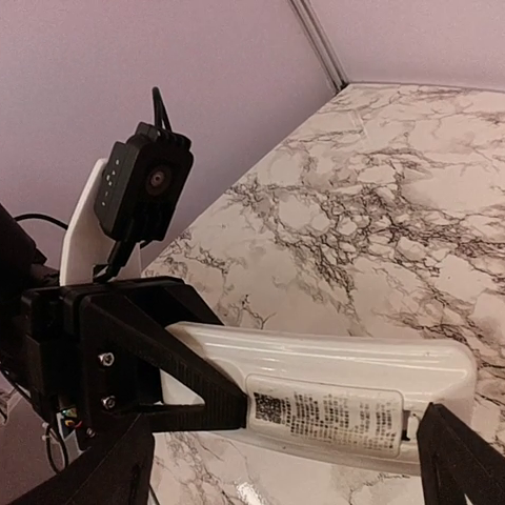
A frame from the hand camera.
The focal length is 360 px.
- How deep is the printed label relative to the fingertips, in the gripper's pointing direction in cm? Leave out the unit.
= 0.9
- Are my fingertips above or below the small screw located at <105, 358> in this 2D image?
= below
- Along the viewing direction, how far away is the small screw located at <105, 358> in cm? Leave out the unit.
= 13.8
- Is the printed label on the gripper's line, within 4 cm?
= yep
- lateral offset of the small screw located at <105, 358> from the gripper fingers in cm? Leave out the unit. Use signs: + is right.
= -7.6
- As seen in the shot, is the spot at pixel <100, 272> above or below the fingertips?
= above
